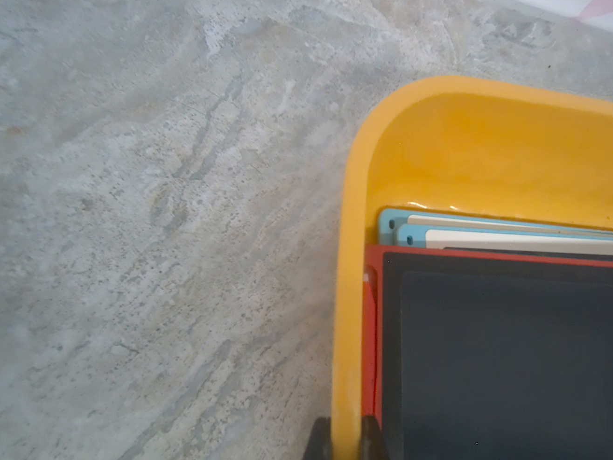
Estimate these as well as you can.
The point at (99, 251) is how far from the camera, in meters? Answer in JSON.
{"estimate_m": 0.164}
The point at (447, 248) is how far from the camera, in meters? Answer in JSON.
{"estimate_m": 0.170}
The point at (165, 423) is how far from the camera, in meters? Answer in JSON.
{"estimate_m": 0.142}
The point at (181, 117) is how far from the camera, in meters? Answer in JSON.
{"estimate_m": 0.190}
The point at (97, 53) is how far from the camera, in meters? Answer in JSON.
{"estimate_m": 0.198}
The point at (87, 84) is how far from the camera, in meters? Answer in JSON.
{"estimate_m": 0.192}
